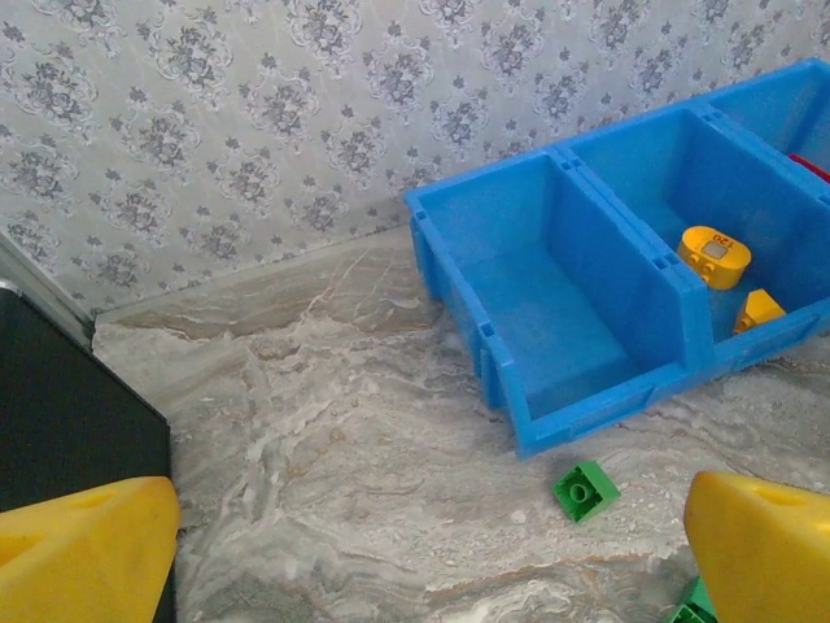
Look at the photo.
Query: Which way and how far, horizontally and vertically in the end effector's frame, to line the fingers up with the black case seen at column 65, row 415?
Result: 22.5 cm to the left; 12.1 cm down
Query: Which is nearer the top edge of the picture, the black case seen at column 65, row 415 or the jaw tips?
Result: The black case seen at column 65, row 415
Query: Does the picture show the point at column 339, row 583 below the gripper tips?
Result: Yes
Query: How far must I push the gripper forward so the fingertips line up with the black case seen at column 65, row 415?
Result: Approx. 18.4 cm
